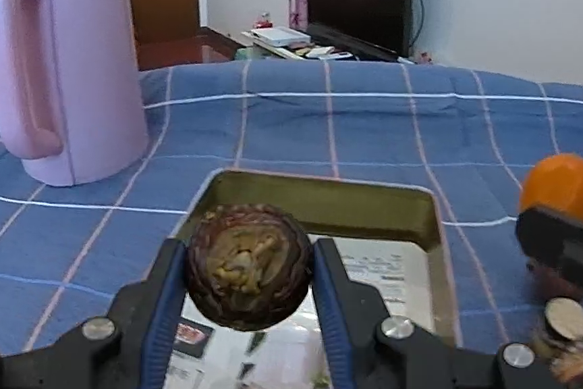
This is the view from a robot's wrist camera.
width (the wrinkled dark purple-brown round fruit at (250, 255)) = 0.033m
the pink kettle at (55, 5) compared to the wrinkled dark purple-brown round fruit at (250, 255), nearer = the wrinkled dark purple-brown round fruit
